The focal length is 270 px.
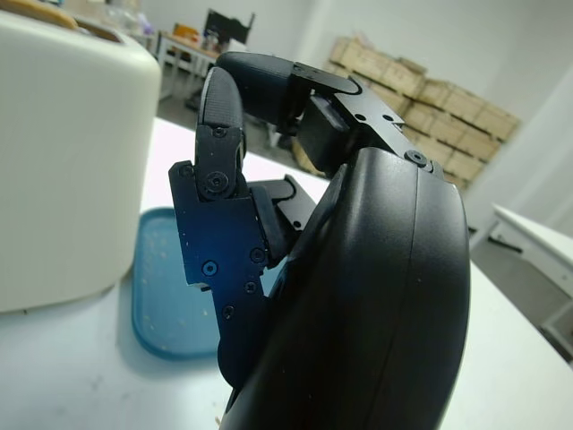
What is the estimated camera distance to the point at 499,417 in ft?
0.86

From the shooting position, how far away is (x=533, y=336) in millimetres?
400

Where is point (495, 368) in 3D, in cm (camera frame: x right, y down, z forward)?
(25.9, 18.8, 31.6)

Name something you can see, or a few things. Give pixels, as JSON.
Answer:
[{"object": "toaster", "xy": [67, 160]}, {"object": "tray", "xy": [166, 305]}]

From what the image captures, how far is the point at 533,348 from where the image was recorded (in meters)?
0.38

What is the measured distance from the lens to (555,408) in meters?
0.30

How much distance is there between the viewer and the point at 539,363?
0.35m

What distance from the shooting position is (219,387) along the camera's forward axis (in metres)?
0.18

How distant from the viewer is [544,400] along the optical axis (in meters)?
0.30

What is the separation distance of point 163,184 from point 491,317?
1.675 ft

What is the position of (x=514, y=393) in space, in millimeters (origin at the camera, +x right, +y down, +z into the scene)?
(266, 206, 295)

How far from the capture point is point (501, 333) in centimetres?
37.6
